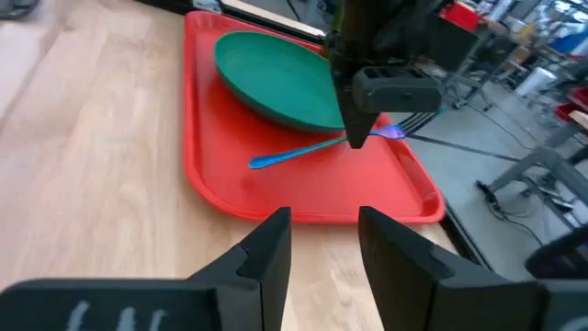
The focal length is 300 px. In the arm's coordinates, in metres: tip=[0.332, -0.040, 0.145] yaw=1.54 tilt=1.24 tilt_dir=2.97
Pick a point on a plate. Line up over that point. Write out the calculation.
Plate: at (275, 78)
Going straight down, the gripper lands: below the image
Gap right in the image ≈ 0.008 m
Gap up in the image ≈ 0.391 m
Image right, in the arm's axes = (cos(yaw), sin(yaw)) = (cos(1.54), sin(1.54)) = (0.031, 1.000)
Image up, in the arm's axes = (-sin(yaw), cos(yaw)) = (-1.000, 0.031)
Move = gap right × image right + gap up × image up = 0.008 × (0.031, 1.000) + 0.391 × (-1.000, 0.031) = (-0.391, 0.020) m
New position = tip + move = (0.332, -0.040) + (-0.391, 0.020) = (-0.059, -0.020) m
Distance to move = √((-0.391)² + 0.020²) = 0.392 m
Lined up before moving (within 0.02 m)? 0.392 ≥ 0.02, so no
